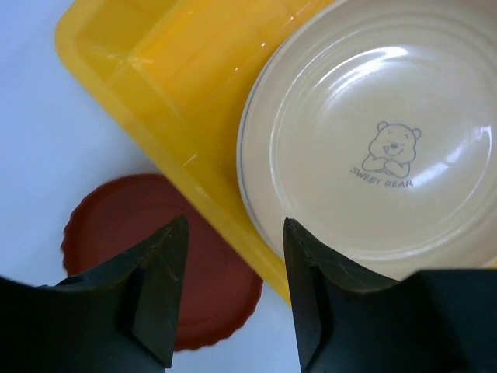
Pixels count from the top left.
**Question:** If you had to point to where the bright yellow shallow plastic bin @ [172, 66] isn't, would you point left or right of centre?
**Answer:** right

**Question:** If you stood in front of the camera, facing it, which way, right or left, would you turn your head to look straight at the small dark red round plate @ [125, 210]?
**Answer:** right

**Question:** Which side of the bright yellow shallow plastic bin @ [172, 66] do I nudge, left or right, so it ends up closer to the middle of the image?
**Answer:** left

